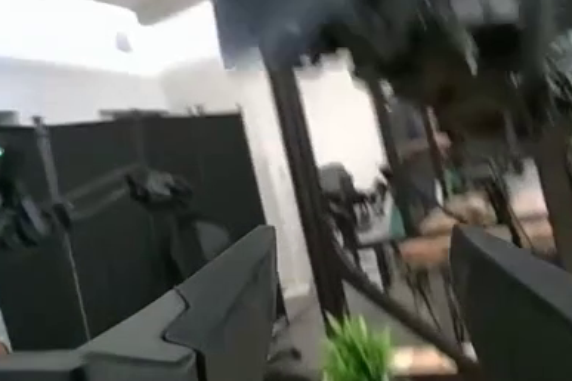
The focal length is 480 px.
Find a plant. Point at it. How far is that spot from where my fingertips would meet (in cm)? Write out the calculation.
Where the fingertips would meet: at (373, 251), depth ≈ 10.9 cm
Plant: at (356, 356), depth ≈ 66.0 cm
Forward = object depth - fingertip depth = 66.0 - 10.9 = 55.1 cm
Right of the fingertips ≈ 3.1 cm
Down from the fingertips ≈ 23.9 cm
Straight-line distance = sqrt(forward^2 + right^2 + down^2) = sqrt(55.1^2 + 3.1^2 + 23.9^2) = 60.1 cm
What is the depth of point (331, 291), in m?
0.746
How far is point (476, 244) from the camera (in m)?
0.092
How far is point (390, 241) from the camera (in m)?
1.961
